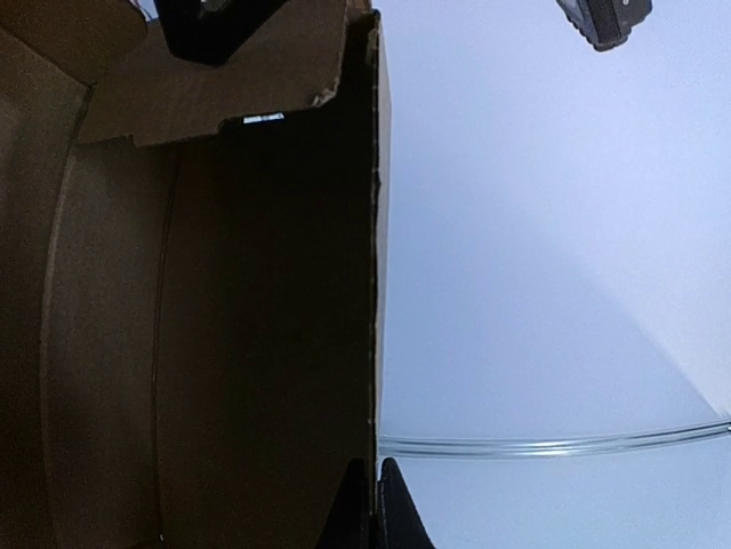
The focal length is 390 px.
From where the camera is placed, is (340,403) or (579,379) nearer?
(340,403)

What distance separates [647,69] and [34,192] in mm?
793

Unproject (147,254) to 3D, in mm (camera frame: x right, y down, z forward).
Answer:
(-92, -7, 147)

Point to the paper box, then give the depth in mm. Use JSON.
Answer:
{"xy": [229, 343], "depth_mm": 148}

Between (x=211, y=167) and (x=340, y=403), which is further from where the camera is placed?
(x=211, y=167)

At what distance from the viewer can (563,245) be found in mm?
621

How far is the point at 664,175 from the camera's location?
1.787 feet

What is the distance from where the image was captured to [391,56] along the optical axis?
0.579 metres

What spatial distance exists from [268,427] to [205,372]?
0.035 metres

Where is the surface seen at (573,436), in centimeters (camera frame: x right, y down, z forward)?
(45.8, 36.3, 72.8)

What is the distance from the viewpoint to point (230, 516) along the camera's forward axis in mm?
137

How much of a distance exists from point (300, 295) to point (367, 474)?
0.077 m

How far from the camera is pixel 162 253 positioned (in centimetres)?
15.6

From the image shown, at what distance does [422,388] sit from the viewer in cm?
75.1

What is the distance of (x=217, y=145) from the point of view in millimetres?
160

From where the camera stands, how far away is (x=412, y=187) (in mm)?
639

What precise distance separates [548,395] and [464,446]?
0.689 feet
